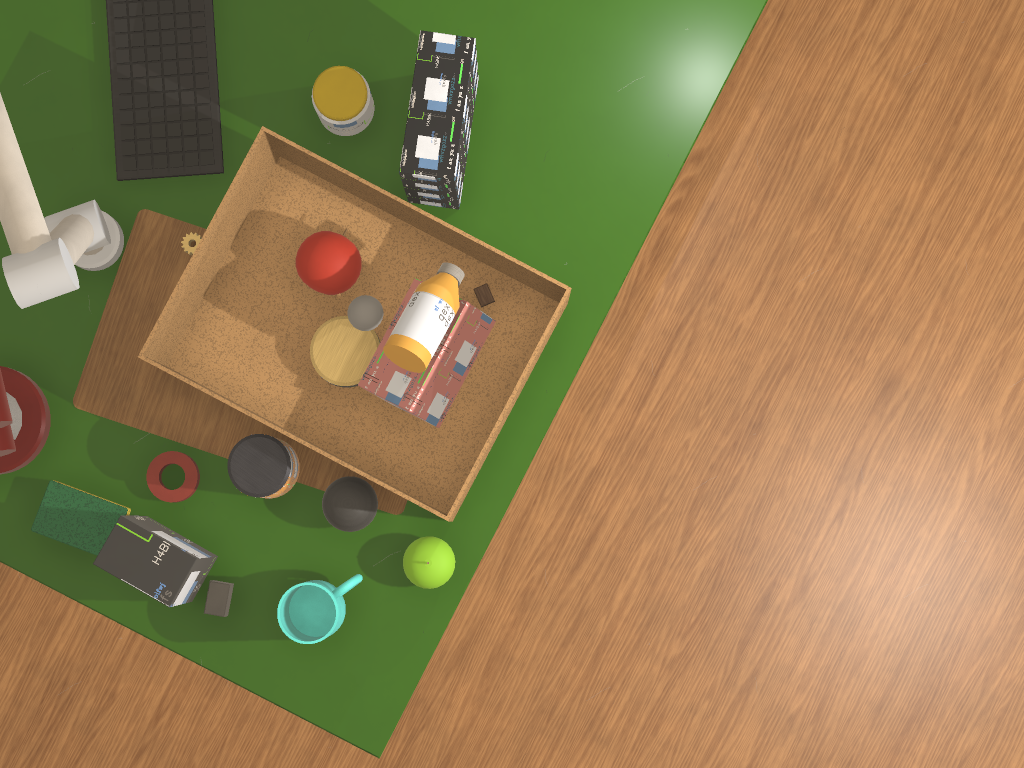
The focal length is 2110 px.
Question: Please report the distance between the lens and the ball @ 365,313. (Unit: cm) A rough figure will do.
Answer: 249 cm.

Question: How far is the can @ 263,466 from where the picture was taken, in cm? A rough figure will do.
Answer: 245 cm.

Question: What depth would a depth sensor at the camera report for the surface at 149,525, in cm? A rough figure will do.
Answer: 246 cm.

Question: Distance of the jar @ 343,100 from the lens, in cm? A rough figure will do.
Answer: 249 cm.

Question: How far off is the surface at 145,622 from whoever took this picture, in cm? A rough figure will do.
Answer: 255 cm.

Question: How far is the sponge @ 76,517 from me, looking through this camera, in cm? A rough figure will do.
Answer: 253 cm.

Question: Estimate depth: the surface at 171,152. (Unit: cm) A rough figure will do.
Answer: 257 cm.

